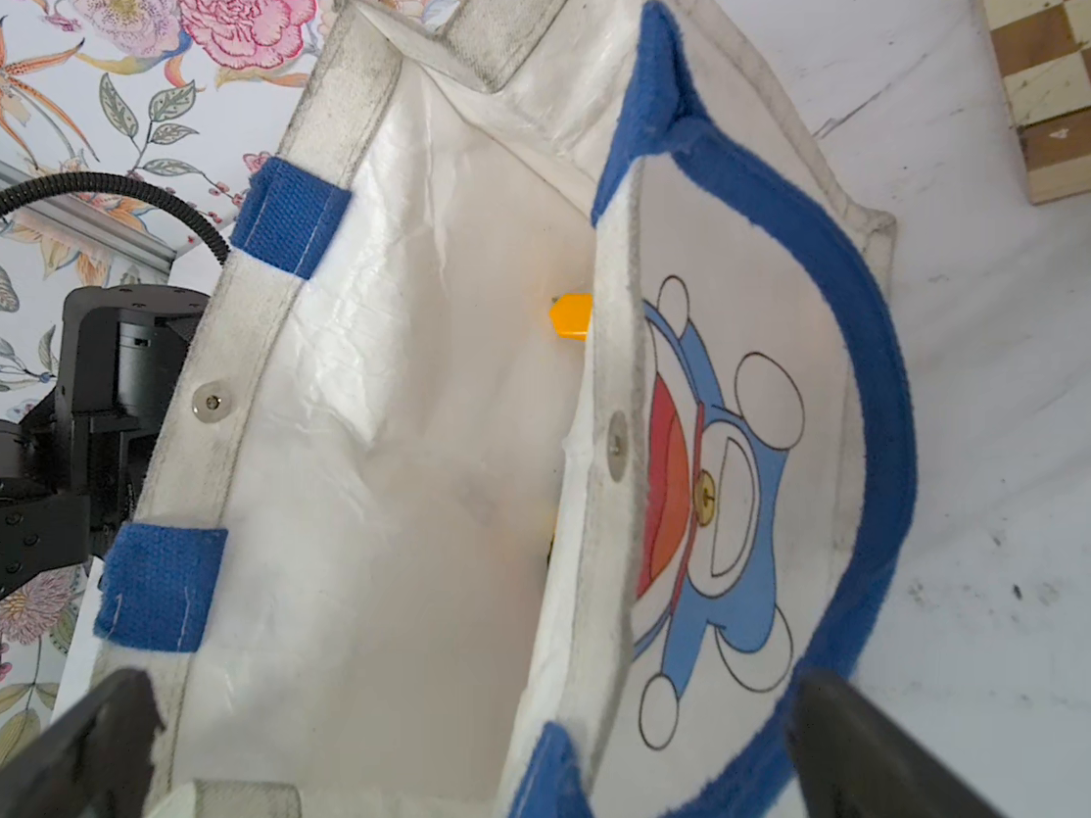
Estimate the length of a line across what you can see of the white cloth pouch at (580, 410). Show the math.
True span: about 27.0 cm
Edges: (197, 337), (914, 474)
Apparent span = sqrt((914 - 197)^2 + (474 - 337)^2) = 730 px
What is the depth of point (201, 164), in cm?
81.8
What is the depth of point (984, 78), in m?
0.320
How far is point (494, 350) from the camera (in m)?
0.340
